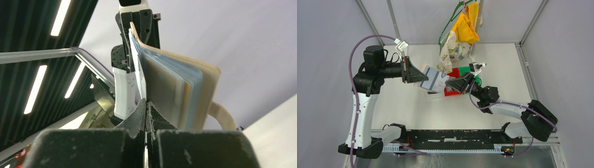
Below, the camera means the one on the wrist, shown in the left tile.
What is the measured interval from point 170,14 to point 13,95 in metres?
2.868

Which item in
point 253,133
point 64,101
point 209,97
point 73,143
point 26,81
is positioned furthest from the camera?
point 64,101

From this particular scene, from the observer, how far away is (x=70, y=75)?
3.211 m

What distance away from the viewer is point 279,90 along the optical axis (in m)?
0.587

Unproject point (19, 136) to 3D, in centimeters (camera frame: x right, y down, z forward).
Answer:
(-266.3, 106.8, 311.5)

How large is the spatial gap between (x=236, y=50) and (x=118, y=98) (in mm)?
503

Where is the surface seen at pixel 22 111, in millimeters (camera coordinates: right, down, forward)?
(-2302, 501, 2751)

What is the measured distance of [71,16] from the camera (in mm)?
2174

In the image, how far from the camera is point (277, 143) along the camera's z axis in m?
0.461

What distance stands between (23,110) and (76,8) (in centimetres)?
208.9

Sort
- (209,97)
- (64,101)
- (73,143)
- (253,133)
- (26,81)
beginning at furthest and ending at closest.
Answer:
(64,101)
(26,81)
(253,133)
(209,97)
(73,143)

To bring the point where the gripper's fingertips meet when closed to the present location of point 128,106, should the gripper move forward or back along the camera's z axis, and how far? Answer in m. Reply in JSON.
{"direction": "forward", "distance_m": 0.329}

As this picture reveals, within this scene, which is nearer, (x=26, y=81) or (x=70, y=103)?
(x=26, y=81)

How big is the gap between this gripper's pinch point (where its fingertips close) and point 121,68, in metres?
0.278

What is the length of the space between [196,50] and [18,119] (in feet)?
11.400

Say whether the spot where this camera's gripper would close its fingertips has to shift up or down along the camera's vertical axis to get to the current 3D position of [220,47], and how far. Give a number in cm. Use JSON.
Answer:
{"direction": "up", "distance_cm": 17.2}

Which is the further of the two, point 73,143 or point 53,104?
point 53,104

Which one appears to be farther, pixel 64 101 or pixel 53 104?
pixel 64 101

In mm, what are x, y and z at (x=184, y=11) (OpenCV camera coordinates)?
(154, -306, 632)

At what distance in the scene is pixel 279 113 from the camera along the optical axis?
0.535m

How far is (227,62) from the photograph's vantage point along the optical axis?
0.630m

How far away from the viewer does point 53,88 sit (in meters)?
3.031

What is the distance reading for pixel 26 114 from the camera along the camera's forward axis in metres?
2.892

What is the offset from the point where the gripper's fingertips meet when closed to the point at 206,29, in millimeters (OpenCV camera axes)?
(244, -244, 472)

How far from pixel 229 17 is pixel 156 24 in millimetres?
437

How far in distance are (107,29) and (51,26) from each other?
170.0cm

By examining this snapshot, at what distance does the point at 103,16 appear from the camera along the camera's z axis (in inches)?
30.56
